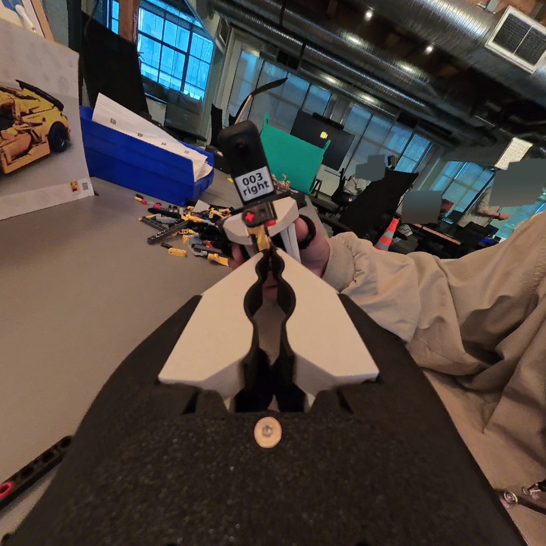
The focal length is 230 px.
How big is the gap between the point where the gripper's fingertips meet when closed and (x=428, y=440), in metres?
0.119

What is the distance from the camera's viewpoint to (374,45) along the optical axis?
12.895ft

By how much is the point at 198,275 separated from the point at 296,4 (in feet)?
18.650

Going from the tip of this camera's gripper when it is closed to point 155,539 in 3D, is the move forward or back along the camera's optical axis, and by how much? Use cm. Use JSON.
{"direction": "back", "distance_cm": 11.6}

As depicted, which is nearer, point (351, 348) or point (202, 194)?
point (351, 348)

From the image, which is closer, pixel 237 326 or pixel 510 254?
pixel 237 326

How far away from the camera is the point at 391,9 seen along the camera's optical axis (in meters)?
2.670

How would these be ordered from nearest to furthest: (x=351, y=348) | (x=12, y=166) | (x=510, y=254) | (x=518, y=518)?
(x=351, y=348) < (x=518, y=518) < (x=12, y=166) < (x=510, y=254)

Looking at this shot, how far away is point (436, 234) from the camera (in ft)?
9.959

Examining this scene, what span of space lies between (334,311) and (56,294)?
0.257 m

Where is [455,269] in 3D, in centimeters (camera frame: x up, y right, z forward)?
(0.5, 29.0, 36.5)

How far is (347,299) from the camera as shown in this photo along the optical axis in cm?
9.4

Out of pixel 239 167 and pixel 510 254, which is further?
pixel 510 254

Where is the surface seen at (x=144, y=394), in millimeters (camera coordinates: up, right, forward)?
(-32, -34, 60)

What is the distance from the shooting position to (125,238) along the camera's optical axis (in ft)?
1.068

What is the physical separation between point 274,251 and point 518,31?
14.383 ft

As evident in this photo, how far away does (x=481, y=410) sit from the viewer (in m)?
0.315

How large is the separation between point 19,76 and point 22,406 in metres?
0.342

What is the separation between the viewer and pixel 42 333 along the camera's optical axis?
17.9 centimetres

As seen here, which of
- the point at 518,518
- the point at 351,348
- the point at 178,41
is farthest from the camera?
the point at 178,41

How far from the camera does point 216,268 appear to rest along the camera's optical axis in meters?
0.346

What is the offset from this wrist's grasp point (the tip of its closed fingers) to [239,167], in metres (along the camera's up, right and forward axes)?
(0.104, -0.038, 0.105)

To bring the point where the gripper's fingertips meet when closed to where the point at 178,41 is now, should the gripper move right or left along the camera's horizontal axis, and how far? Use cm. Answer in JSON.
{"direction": "left", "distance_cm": 201.4}

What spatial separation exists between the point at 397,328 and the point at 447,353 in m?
0.085

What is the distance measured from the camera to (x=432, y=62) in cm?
386.0

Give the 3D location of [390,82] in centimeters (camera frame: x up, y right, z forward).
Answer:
(376.9, 231.9, 452.8)

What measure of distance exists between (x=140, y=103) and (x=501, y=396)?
182.7 cm
